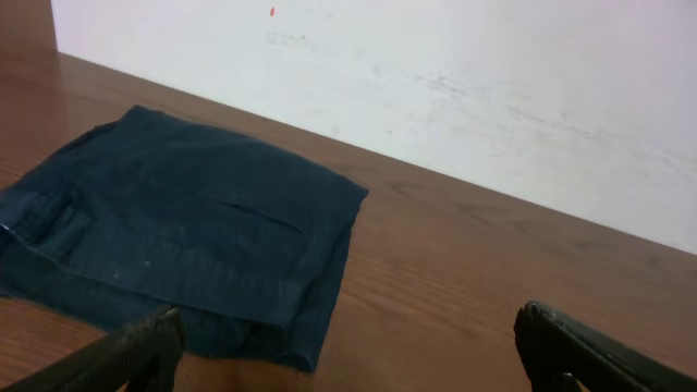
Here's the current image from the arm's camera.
How far are you from the garment near (x=170, y=213)? Measure from the fingertips. Give it in inches. 9.2 inches
